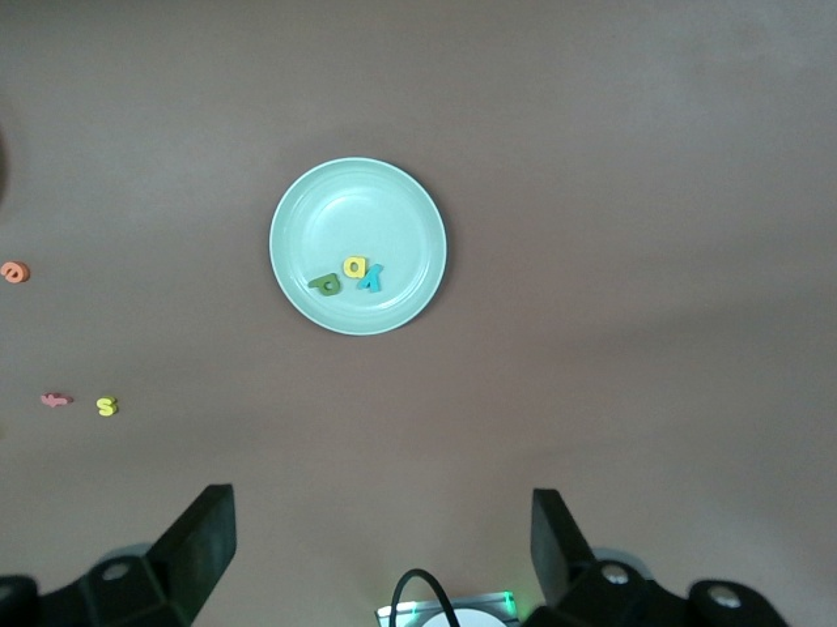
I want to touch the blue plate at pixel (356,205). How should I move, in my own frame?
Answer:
59 millimeters left, 135 millimeters up and 424 millimeters forward to reach the blue plate at pixel (356,205).
